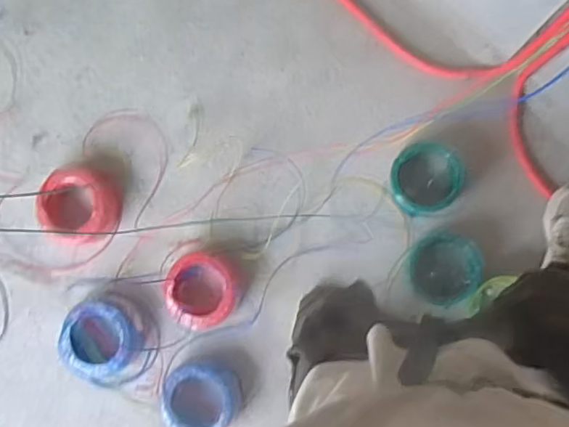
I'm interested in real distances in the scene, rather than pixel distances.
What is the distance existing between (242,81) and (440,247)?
0.679m

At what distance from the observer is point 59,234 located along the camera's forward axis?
1.538 m

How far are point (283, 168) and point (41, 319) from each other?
0.824m

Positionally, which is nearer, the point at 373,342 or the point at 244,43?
the point at 373,342

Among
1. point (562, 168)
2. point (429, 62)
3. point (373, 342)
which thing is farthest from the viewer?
point (429, 62)

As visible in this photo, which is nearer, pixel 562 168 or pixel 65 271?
pixel 562 168

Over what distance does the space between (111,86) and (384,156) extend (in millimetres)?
804

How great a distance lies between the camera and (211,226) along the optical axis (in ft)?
4.929

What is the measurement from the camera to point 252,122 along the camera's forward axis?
1493 millimetres

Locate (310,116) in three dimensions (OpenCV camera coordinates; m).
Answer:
(0.069, -0.259, 1.484)

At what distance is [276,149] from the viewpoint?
148.6 cm

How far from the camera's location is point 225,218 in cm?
149.0

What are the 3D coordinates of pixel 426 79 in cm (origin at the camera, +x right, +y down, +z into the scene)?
(37.1, -35.0, 145.3)

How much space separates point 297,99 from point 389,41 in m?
0.287

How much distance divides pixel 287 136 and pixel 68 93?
0.652 meters

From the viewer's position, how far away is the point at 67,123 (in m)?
1.589

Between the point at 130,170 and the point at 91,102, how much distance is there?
24.2cm

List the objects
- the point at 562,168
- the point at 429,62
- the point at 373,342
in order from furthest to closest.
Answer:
the point at 429,62, the point at 562,168, the point at 373,342

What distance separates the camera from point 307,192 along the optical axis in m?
1.422

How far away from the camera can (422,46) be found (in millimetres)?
1502

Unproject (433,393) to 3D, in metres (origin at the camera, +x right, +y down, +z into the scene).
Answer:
(0.122, 0.147, 0.454)

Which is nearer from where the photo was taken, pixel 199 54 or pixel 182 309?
pixel 182 309

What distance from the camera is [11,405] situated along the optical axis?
1.603 metres
